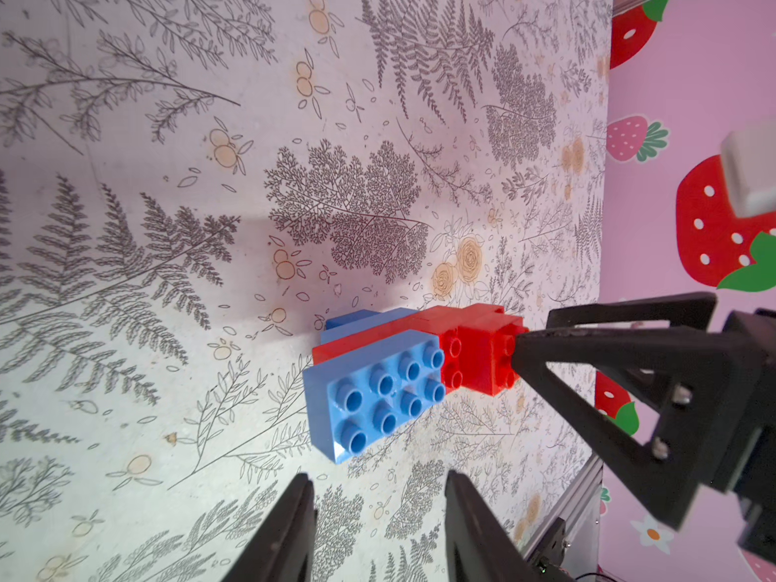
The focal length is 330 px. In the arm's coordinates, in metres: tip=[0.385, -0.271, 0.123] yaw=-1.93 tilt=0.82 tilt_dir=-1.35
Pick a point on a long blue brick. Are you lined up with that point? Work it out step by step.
Long blue brick: pixel (379, 400)
Where the gripper would land if lowered straight down: (317, 438)
Gap right in the picture: about 0.026 m
Gap up in the picture: about 0.009 m
Picture right, in the arm's axes = (cos(yaw), sin(yaw)) = (cos(-1.93), sin(-1.93)) = (-0.352, -0.936)
Picture up, in the arm's axes = (-sin(yaw), cos(yaw)) = (0.936, -0.352)
Move = gap right * picture right + gap up * picture up = 0.026 * (-0.352, -0.936) + 0.009 * (0.936, -0.352) = (-0.001, -0.028) m
Goal = tip + move = (0.385, -0.271) + (-0.001, -0.028) = (0.384, -0.299) m
Distance to move = sqrt((-0.001)^2 + (-0.028)^2) = 0.028 m
Lined up (within 0.02 m)? 0.028 >= 0.02, so no
